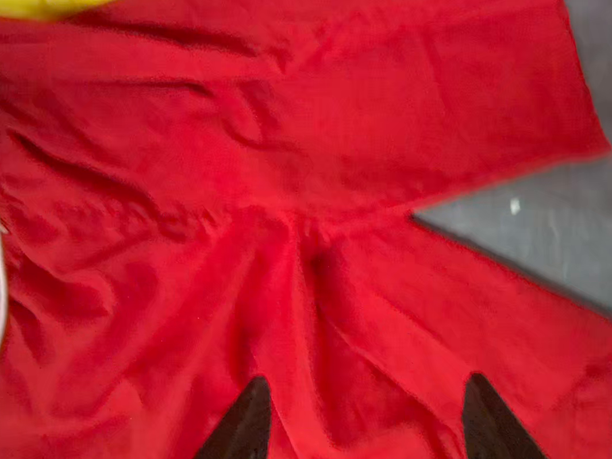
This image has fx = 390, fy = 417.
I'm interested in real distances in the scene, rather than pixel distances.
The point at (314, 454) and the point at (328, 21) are 30 cm apart.
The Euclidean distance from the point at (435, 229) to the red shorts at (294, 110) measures 15 cm.
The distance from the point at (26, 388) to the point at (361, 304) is 26 cm.
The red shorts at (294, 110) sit 33 cm from the camera.
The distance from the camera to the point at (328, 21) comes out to 31 cm.
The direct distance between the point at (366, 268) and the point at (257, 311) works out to 9 cm.
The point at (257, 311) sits 31 cm from the camera.
